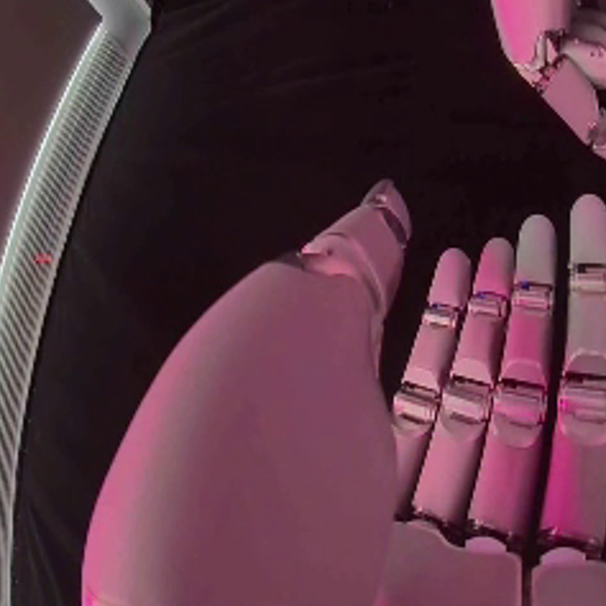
From where the picture was taken, the spot at (118, 24) is about 128.8 cm away.
Out of the spot at (481, 185) and the spot at (75, 364), the one further from the camera is the spot at (75, 364).
Measured point to point, the spot at (282, 101) and the spot at (118, 24) are 106.7 cm apart.
Between the spot at (282, 101) and the spot at (221, 8), the one closer to the camera is the spot at (282, 101).
By my estimate, the spot at (231, 14) is 111.3 cm from the camera.
The scene depth at the spot at (484, 80) is 66.4 cm.
